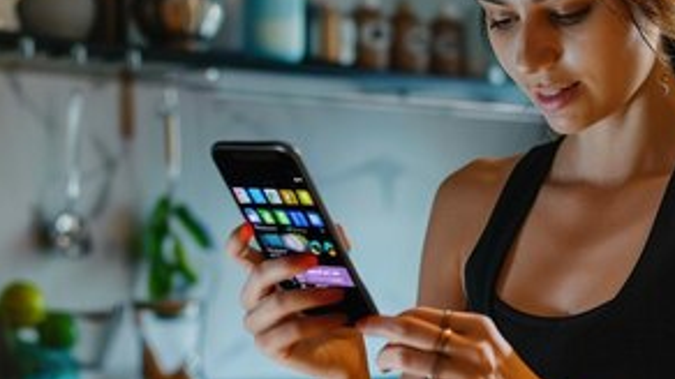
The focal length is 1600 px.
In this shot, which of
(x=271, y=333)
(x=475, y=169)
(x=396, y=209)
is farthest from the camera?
(x=396, y=209)

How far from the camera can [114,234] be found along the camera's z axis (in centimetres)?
322

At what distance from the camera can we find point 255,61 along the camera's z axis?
10.2ft

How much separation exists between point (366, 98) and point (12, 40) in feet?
3.44

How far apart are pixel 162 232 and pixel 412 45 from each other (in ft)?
2.39

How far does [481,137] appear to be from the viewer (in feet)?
12.9

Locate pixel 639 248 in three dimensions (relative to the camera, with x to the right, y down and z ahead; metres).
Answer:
(0.29, 0.06, 1.54)

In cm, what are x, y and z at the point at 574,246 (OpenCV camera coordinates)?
(24, 6, 161)

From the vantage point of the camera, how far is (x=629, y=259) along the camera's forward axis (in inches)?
60.7

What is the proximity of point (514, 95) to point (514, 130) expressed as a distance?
323 mm

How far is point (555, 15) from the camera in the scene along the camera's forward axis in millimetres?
1430

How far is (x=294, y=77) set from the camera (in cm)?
342

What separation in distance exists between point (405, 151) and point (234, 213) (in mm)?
513

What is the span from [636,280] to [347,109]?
215cm

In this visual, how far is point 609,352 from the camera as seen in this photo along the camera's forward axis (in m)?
1.51

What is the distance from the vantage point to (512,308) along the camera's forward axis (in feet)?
5.27

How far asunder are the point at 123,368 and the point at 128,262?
0.71 feet

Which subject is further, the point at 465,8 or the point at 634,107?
the point at 465,8

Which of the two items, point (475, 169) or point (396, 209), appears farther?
point (396, 209)

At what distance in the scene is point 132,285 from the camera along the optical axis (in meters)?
3.25

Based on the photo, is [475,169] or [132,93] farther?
[132,93]

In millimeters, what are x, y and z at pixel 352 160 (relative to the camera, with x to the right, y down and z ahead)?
(34, -65, 3634)

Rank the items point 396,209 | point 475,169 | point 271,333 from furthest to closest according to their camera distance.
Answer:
point 396,209 → point 475,169 → point 271,333
